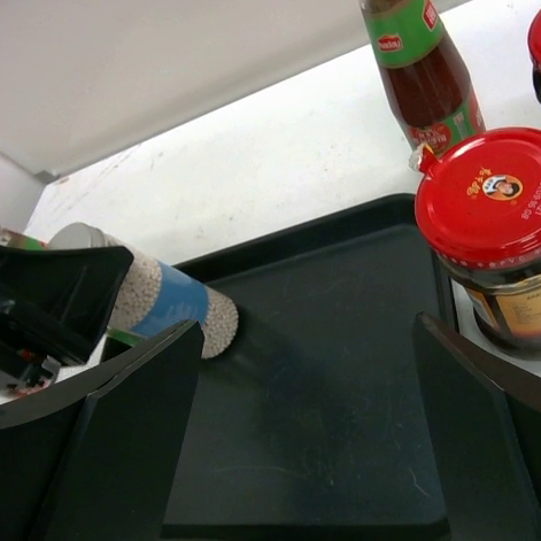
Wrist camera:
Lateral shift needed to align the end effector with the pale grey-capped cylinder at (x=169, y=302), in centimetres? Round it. About 11 centimetres to the left, I think.
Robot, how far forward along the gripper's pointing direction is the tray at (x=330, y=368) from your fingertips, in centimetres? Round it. 8 centimetres in the pointing direction.
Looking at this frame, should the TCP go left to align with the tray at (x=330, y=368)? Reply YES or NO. NO
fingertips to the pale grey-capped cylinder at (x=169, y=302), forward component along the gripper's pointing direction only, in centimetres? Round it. 12 centimetres ahead.
